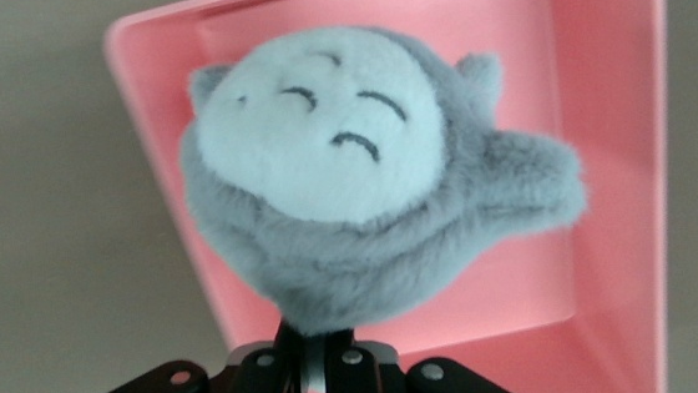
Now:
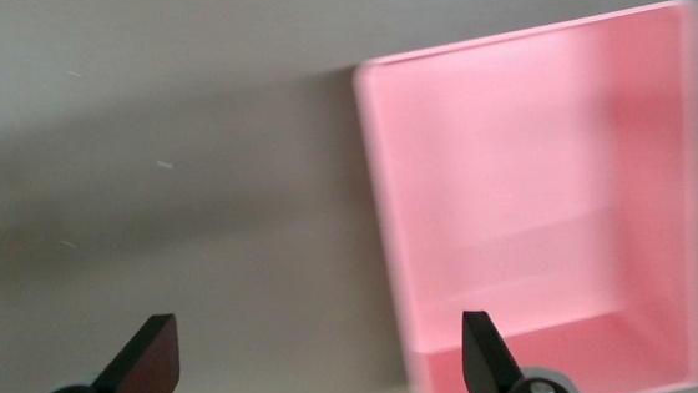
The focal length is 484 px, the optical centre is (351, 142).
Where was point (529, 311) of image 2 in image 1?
[449, 322]
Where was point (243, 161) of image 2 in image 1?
[54, 149]
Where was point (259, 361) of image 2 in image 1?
[124, 376]
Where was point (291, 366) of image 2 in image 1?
hidden
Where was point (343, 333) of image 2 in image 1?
[218, 347]
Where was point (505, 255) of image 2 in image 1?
hidden
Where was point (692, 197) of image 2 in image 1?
[648, 204]
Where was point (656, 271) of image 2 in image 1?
[606, 286]
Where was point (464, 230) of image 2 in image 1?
hidden
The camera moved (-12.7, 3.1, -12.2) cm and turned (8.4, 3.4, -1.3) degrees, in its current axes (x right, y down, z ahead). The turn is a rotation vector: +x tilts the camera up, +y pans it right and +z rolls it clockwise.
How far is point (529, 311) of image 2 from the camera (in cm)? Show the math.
In image 1: (449, 322)
Lens distortion: small
Without the rotation = (449, 322) rotated by (-8.4, -3.4, 1.3) degrees = (420, 408)
Disparity in x = 420 − 529 = -109 px
Pixels from centre = 420 − 351 = 69 px
Depth = (focal length × move right − pixels from centre × move ahead) / disparity = (484 × (-12.7) − 69 × (-12.2)) / (-109) = (-6146.8 − (-841.8)) / (-109) = -5305 / (-109) = 48.7 cm
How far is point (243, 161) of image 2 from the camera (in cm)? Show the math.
In image 1: (54, 149)
Lens distortion: small
Without the rotation = (54, 149) rotated by (-8.4, -3.4, 1.3) degrees = (8, 215)
Disparity in x = 8 − 243 = -235 px
Pixels from centre = 8 − 351 = -343 px
Depth = (focal length × move right − pixels from centre × move ahead) / disparity = (484 × (-12.7) − (-343) × (-12.2)) / (-235) = (-6146.8 − 4184.6) / (-235) = -10331.4 / (-235) = 44.0 cm
